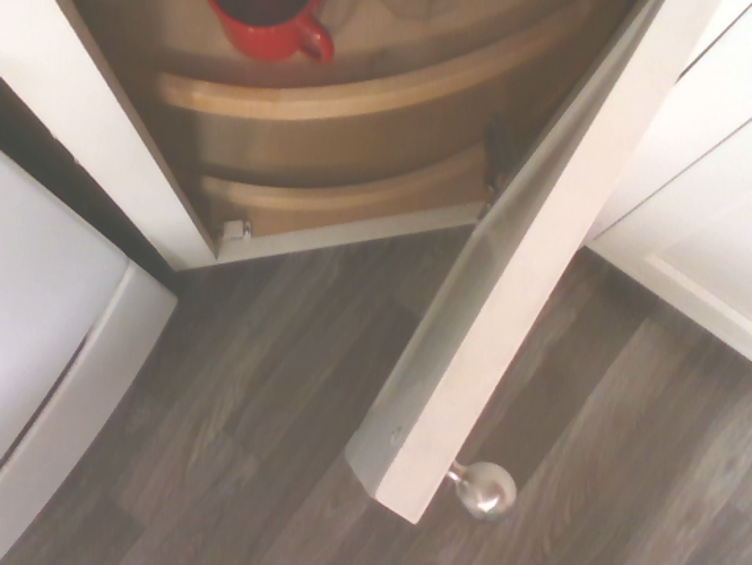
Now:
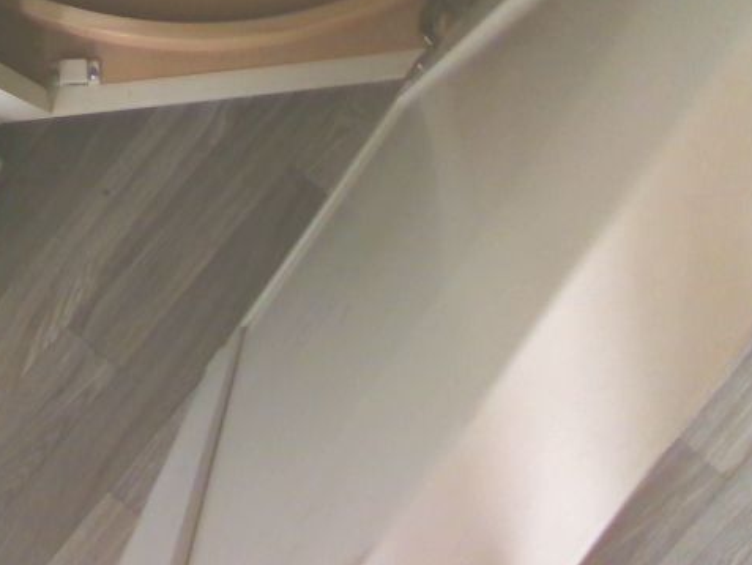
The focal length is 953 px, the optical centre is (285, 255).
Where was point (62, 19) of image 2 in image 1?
[230, 191]
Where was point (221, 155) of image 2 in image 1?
[336, 290]
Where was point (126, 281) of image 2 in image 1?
[267, 391]
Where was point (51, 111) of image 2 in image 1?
[216, 258]
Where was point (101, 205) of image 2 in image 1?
[246, 333]
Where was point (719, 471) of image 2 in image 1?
out of view
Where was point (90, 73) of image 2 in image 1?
[244, 230]
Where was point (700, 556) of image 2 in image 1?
out of view
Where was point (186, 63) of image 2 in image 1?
[313, 219]
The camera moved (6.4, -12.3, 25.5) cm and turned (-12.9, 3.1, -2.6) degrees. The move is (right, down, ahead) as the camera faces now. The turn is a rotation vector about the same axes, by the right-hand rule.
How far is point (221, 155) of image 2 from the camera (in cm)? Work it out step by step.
Match in image 1: (336, 290)
Lens distortion: small
Corrected for the turn = (336, 290) rotated by (12.9, -3.1, 2.6) degrees = (288, 75)
Parallax in y = 75 - 155 = -80 px
Pixels from centre = 75 - 255 = -180 px
Depth = (focal length * move down - pixels from centre * move ahead) / parallax = (953 * (-12.3) - (-180) * 25.5) / (-80) = (-11721.9 - (-4590)) / (-80) = -7131.9 / (-80) = 89.1 cm
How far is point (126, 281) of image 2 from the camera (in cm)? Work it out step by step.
Match in image 1: (267, 391)
Lens distortion: small
Corrected for the turn = (267, 391) rotated by (12.9, -3.1, 2.6) degrees = (214, 173)
Parallax in y = 173 - 281 = -108 px
Pixels from centre = 173 - 255 = -82 px
Depth = (focal length * move down - pixels from centre * move ahead) / parallax = (953 * (-12.3) - (-82) * 25.5) / (-108) = (-11721.9 - (-2091)) / (-108) = -9630.9 / (-108) = 89.2 cm
